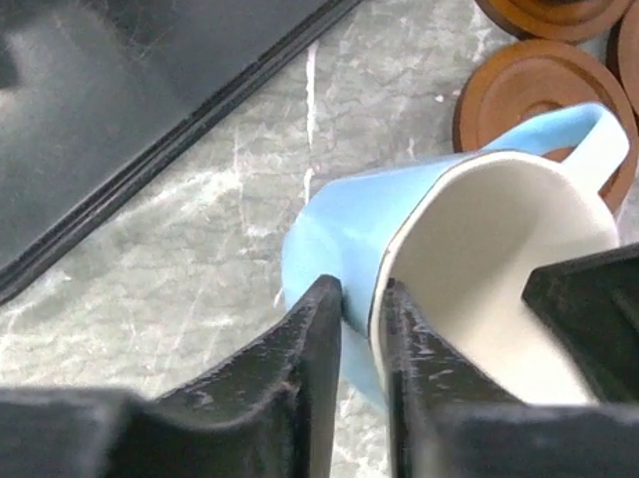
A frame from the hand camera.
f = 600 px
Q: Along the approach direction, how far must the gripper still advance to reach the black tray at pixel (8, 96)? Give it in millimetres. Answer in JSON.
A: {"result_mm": 128}
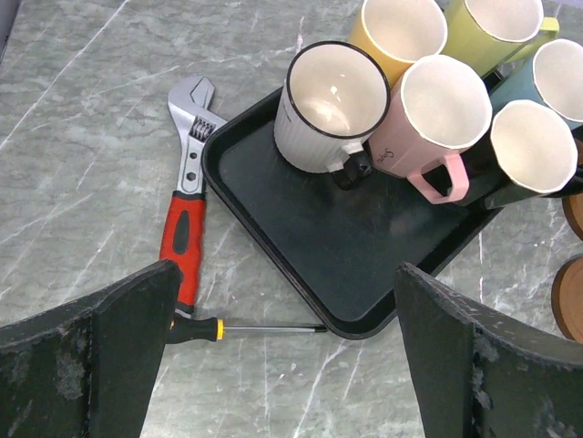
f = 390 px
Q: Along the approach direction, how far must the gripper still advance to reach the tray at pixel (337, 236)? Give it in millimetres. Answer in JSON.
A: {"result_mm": 157}
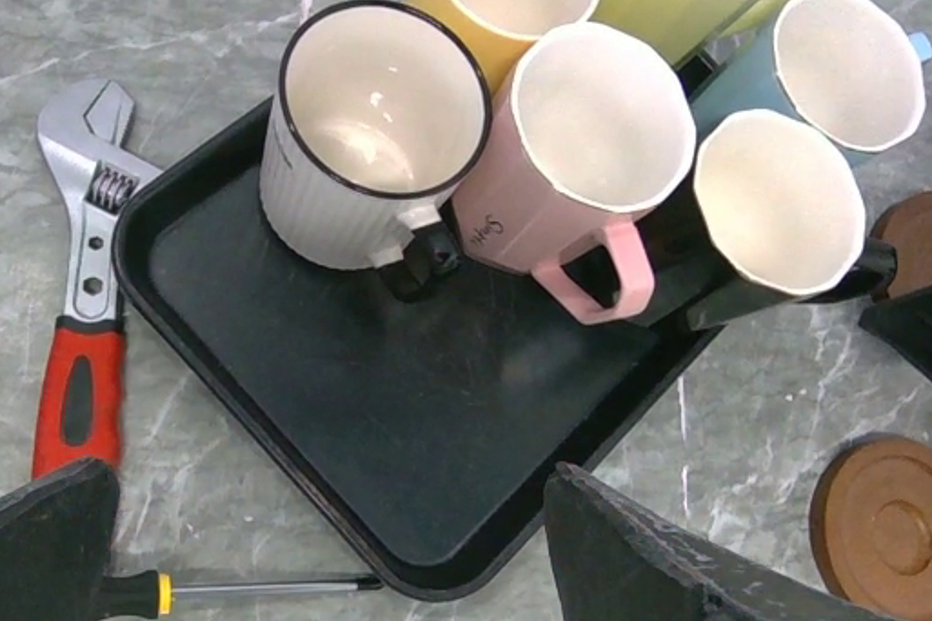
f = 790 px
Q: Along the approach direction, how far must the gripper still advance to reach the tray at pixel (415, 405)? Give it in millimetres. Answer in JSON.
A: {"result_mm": 158}
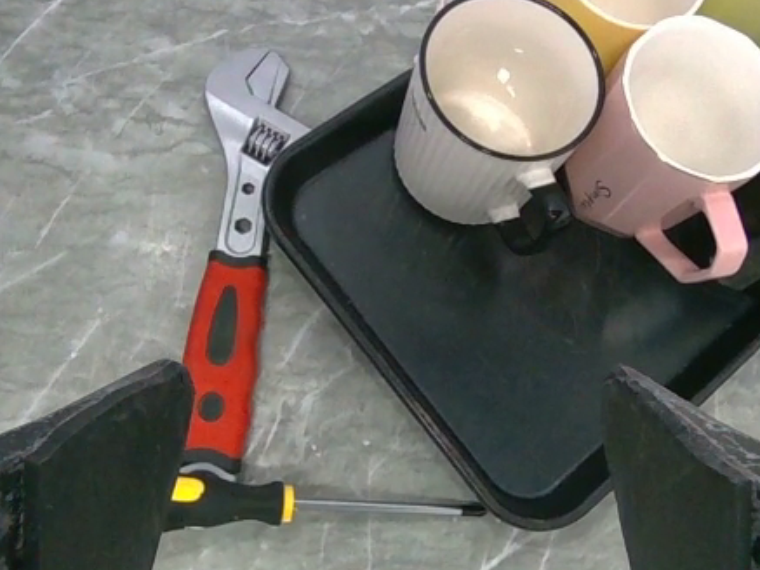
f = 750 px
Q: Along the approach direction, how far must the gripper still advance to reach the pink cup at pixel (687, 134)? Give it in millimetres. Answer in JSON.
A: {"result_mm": 200}
